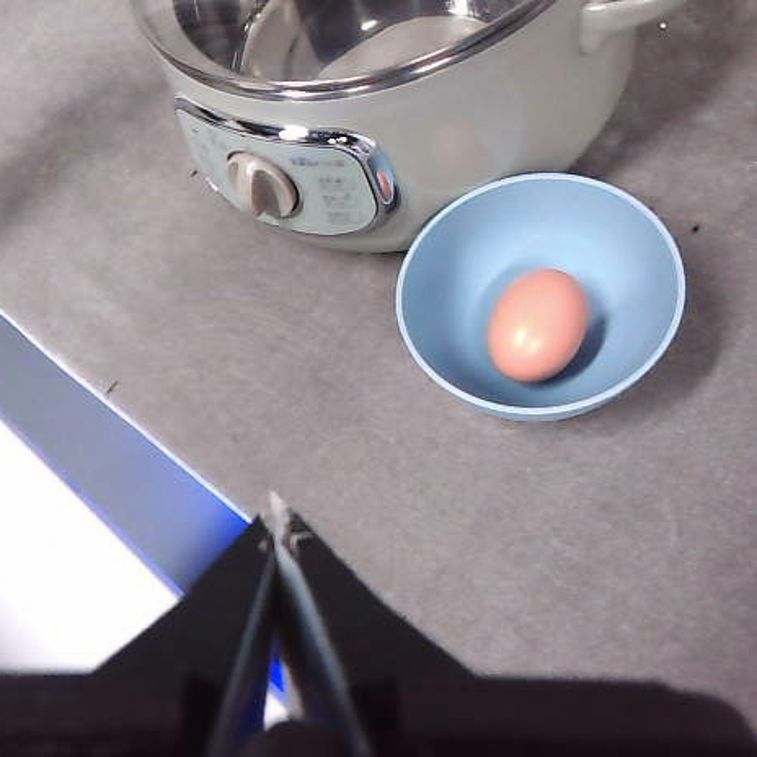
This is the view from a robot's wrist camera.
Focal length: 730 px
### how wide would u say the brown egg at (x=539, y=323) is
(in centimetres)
The brown egg at (x=539, y=323): about 4.1 centimetres.

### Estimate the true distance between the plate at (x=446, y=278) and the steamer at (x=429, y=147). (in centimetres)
Roughly 7.3 centimetres in a straight line.

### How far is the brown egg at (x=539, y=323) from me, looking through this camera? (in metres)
It's 0.336 metres away.

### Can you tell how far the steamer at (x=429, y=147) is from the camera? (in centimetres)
I'd estimate 32.5 centimetres.

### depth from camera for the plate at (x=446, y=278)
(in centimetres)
It's 37.4 centimetres away.

